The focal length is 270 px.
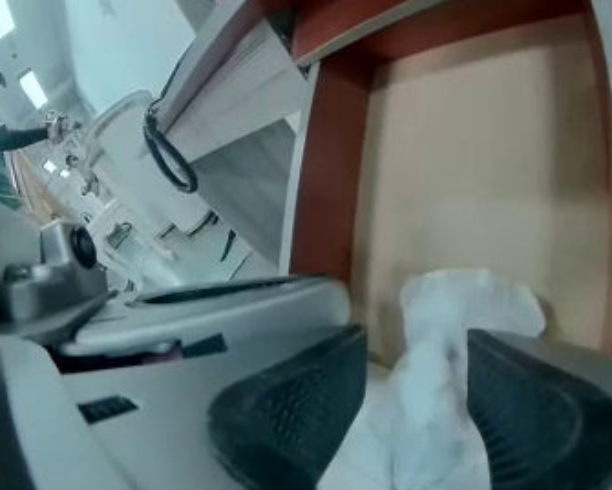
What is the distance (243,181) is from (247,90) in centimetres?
57.0

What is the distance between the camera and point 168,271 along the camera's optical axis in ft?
4.75

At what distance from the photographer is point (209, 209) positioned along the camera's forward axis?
5.174 feet

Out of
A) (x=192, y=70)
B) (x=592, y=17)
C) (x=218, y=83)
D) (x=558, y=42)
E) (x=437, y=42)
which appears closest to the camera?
(x=592, y=17)

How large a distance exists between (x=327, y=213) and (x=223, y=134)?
24.1 cm

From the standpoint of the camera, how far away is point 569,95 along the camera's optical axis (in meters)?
0.08

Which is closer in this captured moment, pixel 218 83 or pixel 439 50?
pixel 439 50

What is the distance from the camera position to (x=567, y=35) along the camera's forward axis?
0.249ft

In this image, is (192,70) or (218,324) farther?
(192,70)

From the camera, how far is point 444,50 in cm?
14.7

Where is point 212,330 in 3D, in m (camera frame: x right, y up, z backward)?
(-0.030, -0.026, -0.091)

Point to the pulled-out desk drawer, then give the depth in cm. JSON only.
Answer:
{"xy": [479, 143], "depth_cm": 13.1}

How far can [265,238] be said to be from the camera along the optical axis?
0.88 m

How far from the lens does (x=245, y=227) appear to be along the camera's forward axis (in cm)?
84.5

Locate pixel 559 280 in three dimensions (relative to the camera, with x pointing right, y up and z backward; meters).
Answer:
(0.120, -0.024, -0.096)

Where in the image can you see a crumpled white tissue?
(443,361)

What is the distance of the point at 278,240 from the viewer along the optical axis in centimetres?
89.5

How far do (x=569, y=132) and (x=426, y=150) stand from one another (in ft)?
0.30

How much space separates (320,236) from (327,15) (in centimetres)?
15.1
